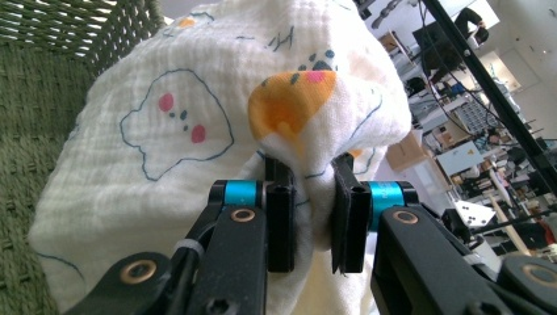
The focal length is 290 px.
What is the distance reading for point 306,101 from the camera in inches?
3.39

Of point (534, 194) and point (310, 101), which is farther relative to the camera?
point (534, 194)

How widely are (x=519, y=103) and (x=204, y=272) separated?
18.010 feet

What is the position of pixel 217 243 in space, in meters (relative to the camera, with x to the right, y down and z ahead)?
(-0.013, 0.019, 0.061)

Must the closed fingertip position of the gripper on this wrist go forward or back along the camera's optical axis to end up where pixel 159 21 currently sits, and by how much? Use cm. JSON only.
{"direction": "forward", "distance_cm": 9.8}

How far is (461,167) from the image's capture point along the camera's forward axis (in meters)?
4.315

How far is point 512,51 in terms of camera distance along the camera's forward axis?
4309mm

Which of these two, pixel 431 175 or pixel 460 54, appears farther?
pixel 431 175

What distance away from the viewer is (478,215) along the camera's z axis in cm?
47.8

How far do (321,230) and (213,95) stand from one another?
7.4cm

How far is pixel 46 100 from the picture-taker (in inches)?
9.09

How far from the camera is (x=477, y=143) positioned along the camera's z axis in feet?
13.618

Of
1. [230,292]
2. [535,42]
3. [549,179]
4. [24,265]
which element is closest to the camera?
[230,292]

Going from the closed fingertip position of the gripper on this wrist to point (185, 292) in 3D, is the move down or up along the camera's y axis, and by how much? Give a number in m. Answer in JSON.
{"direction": "down", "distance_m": 0.018}

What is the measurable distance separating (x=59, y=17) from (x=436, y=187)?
458.7 centimetres

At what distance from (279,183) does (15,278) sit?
0.634 feet

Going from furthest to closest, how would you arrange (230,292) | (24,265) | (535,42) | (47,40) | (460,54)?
(535,42)
(460,54)
(47,40)
(24,265)
(230,292)

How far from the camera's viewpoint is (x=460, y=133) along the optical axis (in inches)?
160.47

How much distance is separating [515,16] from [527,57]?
649mm

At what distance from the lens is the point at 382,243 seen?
0.071 metres

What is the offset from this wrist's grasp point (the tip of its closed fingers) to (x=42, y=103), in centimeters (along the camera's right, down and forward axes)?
(-20.0, -5.1, 11.4)

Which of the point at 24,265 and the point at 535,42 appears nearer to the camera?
the point at 24,265

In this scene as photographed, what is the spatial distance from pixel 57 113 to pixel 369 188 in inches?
10.26

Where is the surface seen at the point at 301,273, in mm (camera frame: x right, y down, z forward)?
(7, 38, 93)

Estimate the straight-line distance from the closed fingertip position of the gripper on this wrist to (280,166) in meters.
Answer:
0.025

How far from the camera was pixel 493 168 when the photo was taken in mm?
4273

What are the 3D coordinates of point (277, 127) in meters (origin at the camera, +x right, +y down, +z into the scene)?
(0.000, -0.009, 0.092)
